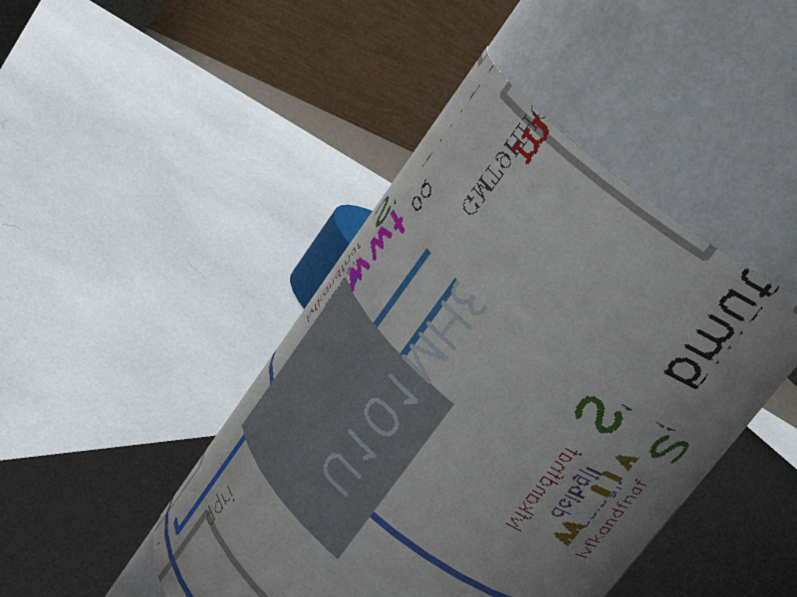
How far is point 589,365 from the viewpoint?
159 mm

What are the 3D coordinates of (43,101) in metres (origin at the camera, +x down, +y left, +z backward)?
(-0.046, 0.084, -0.366)

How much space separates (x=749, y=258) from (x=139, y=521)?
0.10 meters

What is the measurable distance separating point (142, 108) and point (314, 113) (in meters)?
3.07

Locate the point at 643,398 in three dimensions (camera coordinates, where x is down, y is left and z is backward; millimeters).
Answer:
(10, -25, -160)

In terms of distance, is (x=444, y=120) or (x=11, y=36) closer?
(x=11, y=36)

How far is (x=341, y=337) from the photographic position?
172 mm

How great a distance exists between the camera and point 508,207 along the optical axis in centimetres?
16.0

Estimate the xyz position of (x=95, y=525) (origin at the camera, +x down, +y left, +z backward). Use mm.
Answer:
(32, 42, -215)

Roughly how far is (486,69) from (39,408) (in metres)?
0.11

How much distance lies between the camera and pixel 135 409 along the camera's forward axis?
0.27 meters

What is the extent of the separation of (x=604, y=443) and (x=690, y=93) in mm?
38

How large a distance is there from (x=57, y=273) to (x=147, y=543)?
0.364ft

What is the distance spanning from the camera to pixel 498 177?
6.33 inches

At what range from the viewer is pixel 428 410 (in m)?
0.16

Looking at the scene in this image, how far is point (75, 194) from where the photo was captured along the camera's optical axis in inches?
12.99

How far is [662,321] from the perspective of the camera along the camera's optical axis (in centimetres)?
15.7

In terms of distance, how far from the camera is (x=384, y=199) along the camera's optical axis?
179mm
